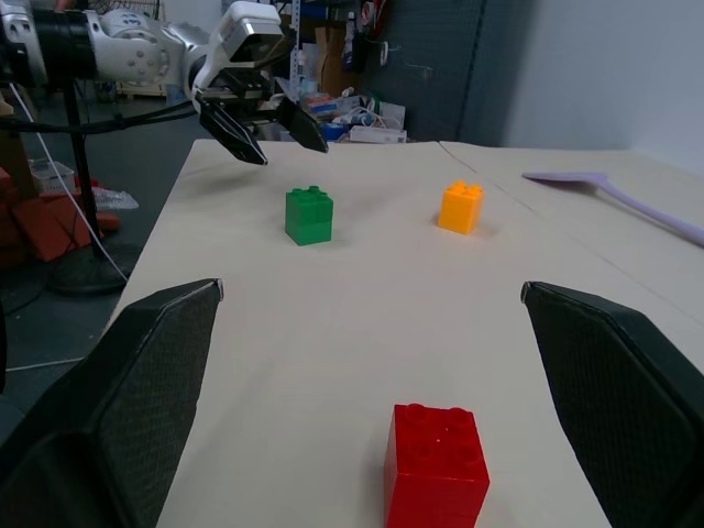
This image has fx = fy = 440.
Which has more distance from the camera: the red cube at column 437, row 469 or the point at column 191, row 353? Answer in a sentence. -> Of the pair the point at column 191, row 353 and the red cube at column 437, row 469, the one farther out is the red cube at column 437, row 469.
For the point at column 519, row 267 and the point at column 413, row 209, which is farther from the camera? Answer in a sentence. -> Comparing the point at column 413, row 209 and the point at column 519, row 267, the more distant object is the point at column 413, row 209.
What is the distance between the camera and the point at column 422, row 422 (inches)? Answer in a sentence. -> Looking through the camera, the point at column 422, row 422 is about 6.2 inches away.
